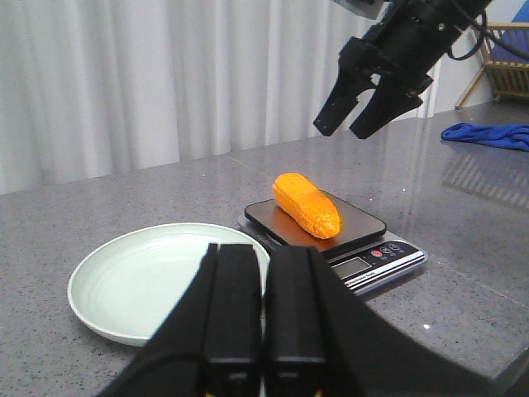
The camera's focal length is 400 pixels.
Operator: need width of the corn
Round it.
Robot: 5 centimeters
